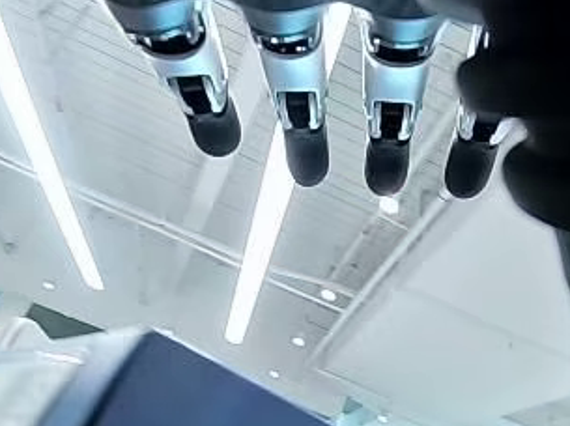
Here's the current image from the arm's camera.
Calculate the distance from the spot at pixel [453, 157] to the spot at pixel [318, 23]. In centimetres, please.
roughly 7.6 centimetres
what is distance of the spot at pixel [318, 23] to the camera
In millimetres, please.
Depth: 119 millimetres.
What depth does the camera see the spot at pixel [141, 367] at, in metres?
It's roughly 0.118 metres from the lens.
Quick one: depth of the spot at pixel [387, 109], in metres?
Around 0.174 metres.
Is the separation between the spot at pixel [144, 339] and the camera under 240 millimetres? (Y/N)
Y
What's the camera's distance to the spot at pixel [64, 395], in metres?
The spot at pixel [64, 395] sits about 0.129 metres away.
